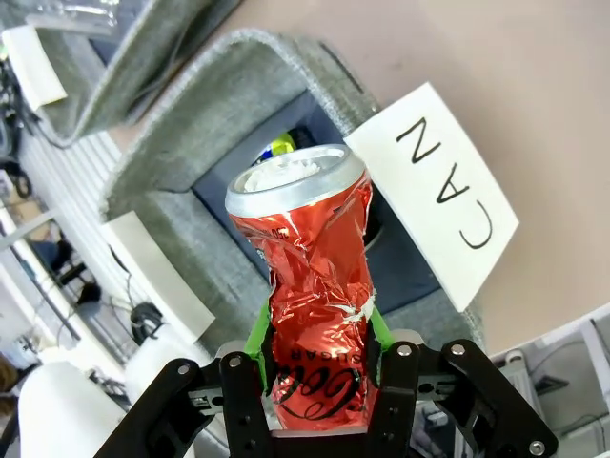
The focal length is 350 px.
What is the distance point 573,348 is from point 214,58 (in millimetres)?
1632

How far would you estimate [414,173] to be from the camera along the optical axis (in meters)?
0.18

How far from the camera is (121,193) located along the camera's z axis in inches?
10.32

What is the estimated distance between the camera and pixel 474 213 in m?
0.20

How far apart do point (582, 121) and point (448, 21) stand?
5.16 inches

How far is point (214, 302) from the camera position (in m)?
0.32

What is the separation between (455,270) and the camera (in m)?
0.19

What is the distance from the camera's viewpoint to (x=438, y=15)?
204 mm

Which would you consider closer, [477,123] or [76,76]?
[477,123]

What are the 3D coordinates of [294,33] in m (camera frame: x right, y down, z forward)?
(-0.012, -0.158, 0.241)

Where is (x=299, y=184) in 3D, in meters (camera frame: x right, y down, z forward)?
(-0.003, -0.016, 0.109)

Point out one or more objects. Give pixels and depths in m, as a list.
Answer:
- red can (310, 277): 0.117 m

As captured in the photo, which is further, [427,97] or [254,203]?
[427,97]

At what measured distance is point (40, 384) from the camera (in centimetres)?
26.3

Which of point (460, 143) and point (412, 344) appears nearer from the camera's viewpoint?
point (412, 344)

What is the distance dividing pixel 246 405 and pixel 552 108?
27.5 cm

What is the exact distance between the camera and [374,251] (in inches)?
11.80

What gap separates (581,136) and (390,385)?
25.6 cm
